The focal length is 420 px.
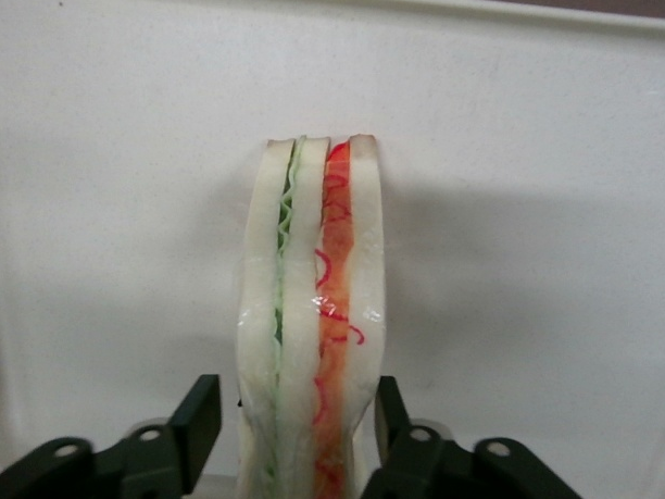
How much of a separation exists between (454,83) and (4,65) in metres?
0.19

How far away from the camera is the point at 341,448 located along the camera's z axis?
126 millimetres

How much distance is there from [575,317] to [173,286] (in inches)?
7.80

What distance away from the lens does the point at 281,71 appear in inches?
6.93

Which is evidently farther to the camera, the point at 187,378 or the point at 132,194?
the point at 187,378

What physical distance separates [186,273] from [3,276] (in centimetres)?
9.0

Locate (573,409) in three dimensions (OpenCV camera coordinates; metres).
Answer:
(0.129, 0.085, 0.222)

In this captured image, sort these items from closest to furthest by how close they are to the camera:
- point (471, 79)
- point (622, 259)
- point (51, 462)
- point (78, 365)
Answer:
1. point (51, 462)
2. point (471, 79)
3. point (622, 259)
4. point (78, 365)

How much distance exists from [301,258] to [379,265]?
2.5 cm

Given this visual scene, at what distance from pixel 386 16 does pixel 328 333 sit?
0.13 metres

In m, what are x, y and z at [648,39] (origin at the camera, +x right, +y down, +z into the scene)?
(0.126, -0.084, 0.170)

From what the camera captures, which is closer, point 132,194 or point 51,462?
point 51,462

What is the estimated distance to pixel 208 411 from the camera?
0.458ft

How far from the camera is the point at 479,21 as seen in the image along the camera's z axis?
0.17m

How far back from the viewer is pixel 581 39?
0.17m

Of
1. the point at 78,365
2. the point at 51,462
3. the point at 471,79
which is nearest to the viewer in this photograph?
the point at 51,462

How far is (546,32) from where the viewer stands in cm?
17.0

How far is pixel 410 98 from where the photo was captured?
0.18m

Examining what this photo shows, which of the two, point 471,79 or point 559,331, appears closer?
point 471,79

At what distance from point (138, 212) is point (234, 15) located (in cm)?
9.5

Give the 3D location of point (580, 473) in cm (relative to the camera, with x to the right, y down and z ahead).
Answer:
(14.0, 12.7, 23.5)

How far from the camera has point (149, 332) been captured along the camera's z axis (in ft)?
0.70

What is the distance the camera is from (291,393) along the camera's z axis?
12.4 centimetres
